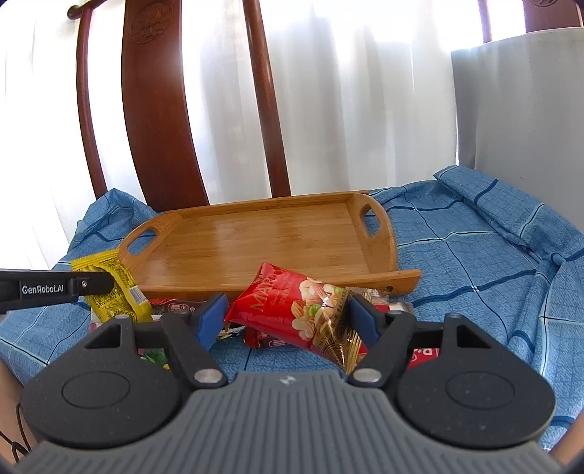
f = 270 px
- point column 392, row 345-to-point column 425, row 239 depth gap: 9.7 in
- point column 469, row 176 z distance from camera: 15.2 in
- nearest to cam (point column 391, row 284|point column 427, row 164): point column 391, row 284
- point column 89, row 45 z distance from camera: 14.9 in
- point column 423, row 41 range from camera: 15.1 in
